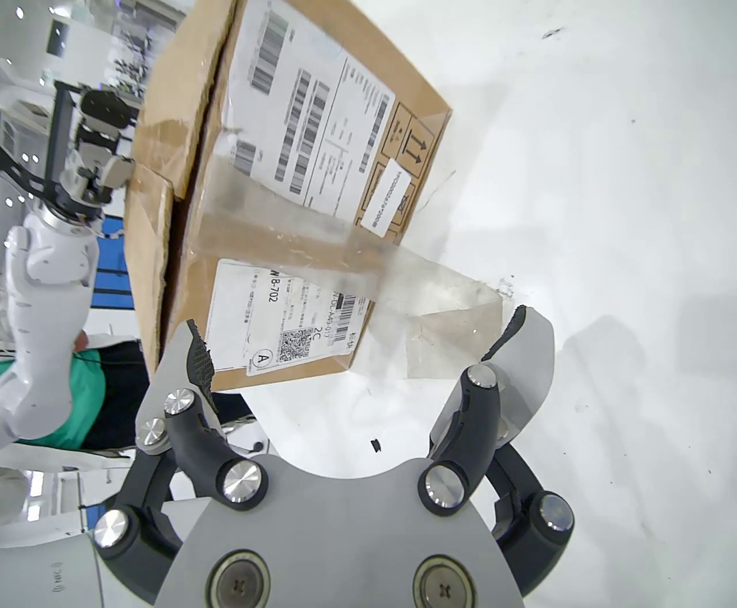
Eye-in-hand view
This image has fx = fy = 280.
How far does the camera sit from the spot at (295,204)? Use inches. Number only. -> 6.6
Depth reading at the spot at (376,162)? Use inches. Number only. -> 7.4
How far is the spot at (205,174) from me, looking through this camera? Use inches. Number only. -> 5.3
